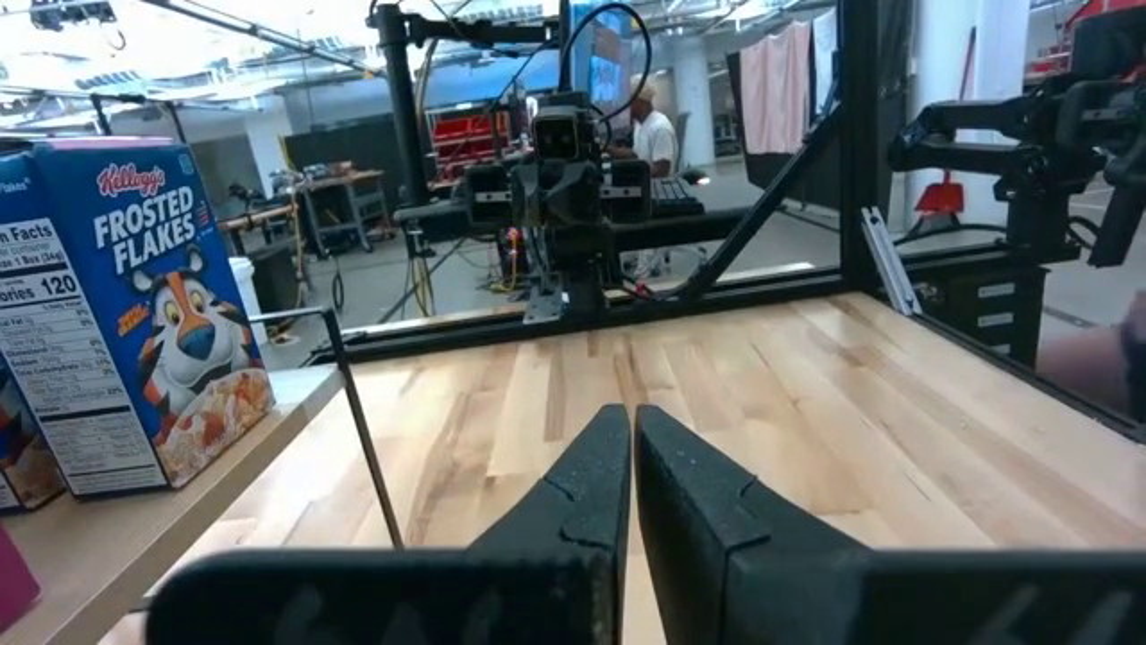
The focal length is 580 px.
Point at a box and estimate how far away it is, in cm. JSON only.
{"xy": [129, 350], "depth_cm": 19.7}
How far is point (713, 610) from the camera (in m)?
0.061
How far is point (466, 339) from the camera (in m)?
0.779
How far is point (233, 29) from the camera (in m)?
4.439
